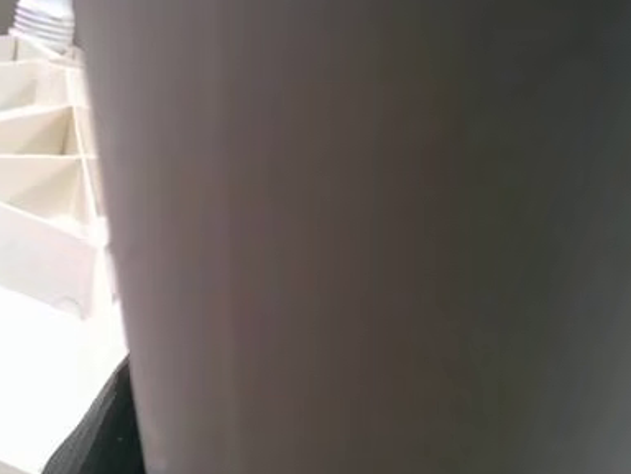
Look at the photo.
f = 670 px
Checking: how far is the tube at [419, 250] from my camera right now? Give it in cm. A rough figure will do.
About 5 centimeters
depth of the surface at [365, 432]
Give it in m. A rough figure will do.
About 0.05 meters
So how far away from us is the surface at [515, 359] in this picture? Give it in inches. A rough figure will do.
About 2 inches
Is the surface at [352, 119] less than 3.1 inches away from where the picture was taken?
Yes
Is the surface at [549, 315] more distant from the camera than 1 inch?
Yes
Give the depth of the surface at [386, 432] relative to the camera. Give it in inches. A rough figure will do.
About 2 inches
